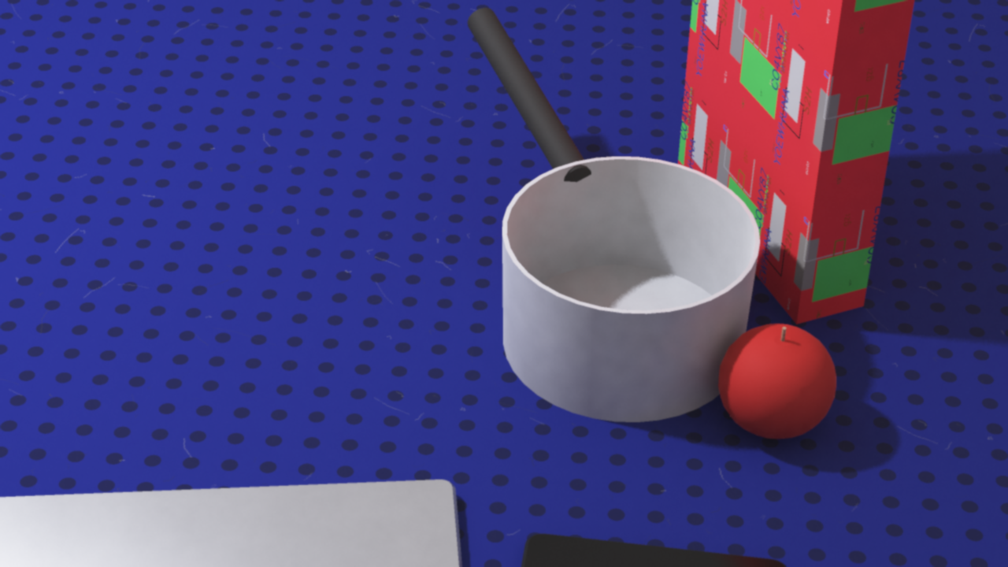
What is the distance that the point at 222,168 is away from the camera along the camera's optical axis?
62.32 inches

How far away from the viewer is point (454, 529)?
1276 millimetres

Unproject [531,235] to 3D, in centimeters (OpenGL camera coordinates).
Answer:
(1.9, 3.3, -144.0)

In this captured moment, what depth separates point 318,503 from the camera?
1.291 metres

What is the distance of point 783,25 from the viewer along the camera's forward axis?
1.368 metres

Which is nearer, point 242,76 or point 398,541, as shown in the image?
point 398,541

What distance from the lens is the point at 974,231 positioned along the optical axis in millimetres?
1540

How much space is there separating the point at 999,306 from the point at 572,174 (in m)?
0.319

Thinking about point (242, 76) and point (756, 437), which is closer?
point (756, 437)

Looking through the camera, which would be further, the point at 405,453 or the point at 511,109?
the point at 511,109

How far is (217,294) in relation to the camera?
57.70 inches

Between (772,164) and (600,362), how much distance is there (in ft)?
0.658

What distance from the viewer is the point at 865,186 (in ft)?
4.581

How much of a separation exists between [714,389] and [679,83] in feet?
1.248

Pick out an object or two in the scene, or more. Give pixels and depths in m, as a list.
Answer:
- pot (617, 262): 1.494 m

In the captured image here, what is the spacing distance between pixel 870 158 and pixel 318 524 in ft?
1.434

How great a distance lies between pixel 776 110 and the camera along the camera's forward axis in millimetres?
1406

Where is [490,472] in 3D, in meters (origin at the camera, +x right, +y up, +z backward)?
(-0.009, -0.121, -1.332)
